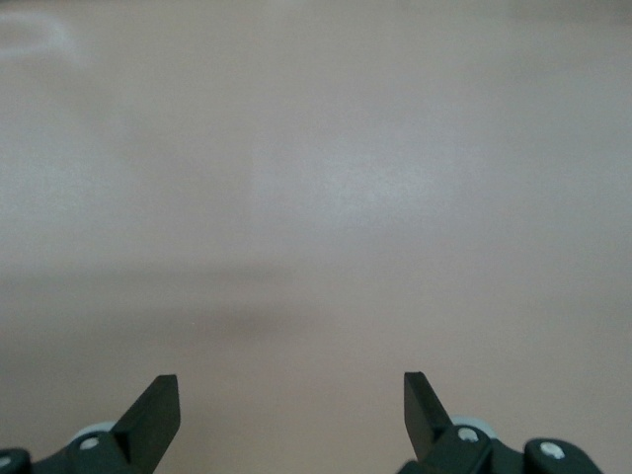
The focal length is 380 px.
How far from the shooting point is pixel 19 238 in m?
0.621

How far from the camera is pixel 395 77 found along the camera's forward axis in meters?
0.633

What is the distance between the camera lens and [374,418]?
0.664 meters

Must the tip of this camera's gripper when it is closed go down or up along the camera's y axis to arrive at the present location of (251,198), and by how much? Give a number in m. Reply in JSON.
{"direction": "up", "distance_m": 0.126}

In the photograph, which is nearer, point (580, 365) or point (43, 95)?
point (43, 95)

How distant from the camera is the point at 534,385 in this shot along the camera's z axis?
0.670 meters

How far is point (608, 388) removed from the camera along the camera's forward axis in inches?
26.54

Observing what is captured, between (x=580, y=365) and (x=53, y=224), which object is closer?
(x=53, y=224)

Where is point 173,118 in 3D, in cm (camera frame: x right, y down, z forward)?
(-23.9, -19.7, 62.5)

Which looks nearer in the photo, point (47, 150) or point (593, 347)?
point (47, 150)

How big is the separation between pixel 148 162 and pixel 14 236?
0.251 metres

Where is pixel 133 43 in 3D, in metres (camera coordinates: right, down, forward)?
(-0.301, -0.317, 0.616)

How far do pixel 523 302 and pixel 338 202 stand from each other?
1.207 ft

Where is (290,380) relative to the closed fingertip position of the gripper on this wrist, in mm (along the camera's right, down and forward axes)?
(-37, 185, 492)

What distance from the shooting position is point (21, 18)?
0.609m

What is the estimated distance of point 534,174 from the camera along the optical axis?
2.132ft

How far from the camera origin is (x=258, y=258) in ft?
2.108

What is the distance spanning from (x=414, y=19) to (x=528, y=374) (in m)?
0.642

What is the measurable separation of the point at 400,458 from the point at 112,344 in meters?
0.537

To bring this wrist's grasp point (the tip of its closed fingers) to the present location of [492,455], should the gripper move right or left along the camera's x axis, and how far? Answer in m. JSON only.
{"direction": "right", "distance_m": 0.056}

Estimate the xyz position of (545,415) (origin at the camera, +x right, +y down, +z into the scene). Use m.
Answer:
(0.404, 0.315, 0.673)

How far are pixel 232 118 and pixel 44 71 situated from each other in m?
0.311

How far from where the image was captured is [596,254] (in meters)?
0.661

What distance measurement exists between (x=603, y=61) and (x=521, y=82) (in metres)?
0.144

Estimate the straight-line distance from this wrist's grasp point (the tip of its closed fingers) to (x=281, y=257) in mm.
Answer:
483
